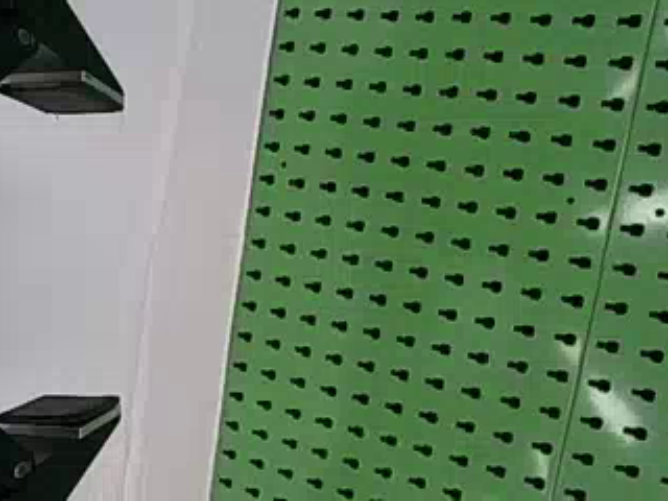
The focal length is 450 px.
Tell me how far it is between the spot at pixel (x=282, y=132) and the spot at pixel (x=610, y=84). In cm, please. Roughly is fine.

Roughly 44 cm.

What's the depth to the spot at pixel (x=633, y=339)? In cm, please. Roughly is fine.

Roughly 56 cm.

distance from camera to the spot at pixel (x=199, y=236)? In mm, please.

Roughly 594 mm.

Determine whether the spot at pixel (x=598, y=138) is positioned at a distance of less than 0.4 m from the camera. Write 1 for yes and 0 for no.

0

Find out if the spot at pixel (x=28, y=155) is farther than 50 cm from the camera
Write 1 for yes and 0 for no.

0

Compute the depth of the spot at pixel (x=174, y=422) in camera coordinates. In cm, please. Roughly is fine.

Roughly 61 cm.

